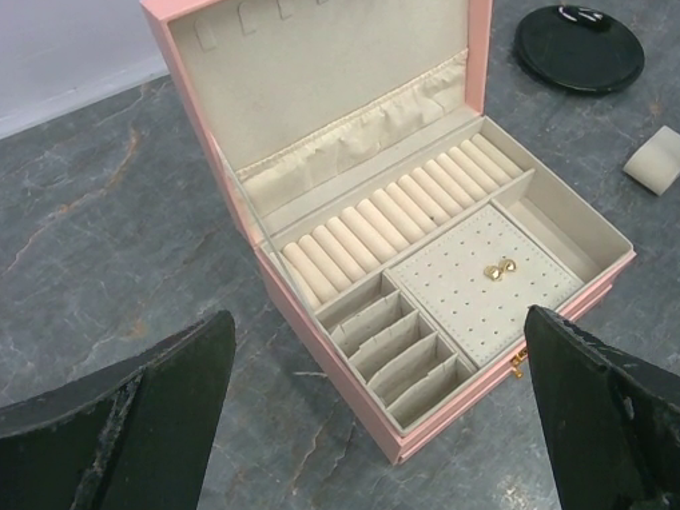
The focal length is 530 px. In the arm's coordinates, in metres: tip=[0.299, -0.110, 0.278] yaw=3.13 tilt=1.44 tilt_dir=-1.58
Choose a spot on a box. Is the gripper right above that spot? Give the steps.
Box: pixel (327, 60)
Spot straight below the gripper: (378, 481)
Error right in the image ≈ -0.036 m
Error up in the image ≈ 0.227 m
Image right, in the arm's axes = (cos(yaw), sin(yaw)) = (cos(3.13), sin(3.13)) = (-1.000, 0.012)
Image up, in the arm's axes = (-sin(yaw), cos(yaw)) = (-0.012, -1.000)
Move = error right × image right + error up × image up = -0.036 × (-1.000, 0.012) + 0.227 × (-0.012, -1.000) = (0.033, -0.227) m
Goal = tip + move = (0.299, -0.110) + (0.033, -0.227) = (0.332, -0.337) m
Length of the move = √(0.033² + (-0.227)²) = 0.229 m
Lined up (within 0.02 m)? 0.229 ≥ 0.02, so no
